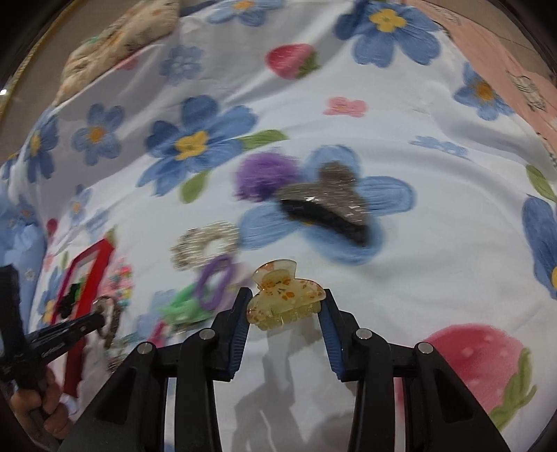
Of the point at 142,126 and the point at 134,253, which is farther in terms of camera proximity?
the point at 142,126

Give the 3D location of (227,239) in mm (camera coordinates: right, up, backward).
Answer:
(-53, -1, -199)

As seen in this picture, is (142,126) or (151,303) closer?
(151,303)

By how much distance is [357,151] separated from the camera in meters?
0.24

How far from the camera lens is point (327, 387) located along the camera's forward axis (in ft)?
0.35

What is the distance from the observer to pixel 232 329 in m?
0.08

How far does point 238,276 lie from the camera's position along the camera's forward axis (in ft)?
0.57

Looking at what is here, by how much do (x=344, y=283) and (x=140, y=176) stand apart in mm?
480

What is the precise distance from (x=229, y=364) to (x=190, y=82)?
528mm

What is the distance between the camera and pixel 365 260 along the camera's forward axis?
0.15 meters

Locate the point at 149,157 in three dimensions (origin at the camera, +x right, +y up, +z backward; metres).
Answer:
(-0.313, 0.190, -0.407)

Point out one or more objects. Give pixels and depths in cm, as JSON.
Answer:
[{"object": "watch", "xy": [108, 318], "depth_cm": 20.1}]

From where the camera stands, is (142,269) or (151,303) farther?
(142,269)

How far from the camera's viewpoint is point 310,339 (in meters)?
0.13

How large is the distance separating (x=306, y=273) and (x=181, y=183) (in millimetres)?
271

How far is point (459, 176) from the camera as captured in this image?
0.581 ft

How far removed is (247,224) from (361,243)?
0.12m

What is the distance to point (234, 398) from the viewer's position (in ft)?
0.38
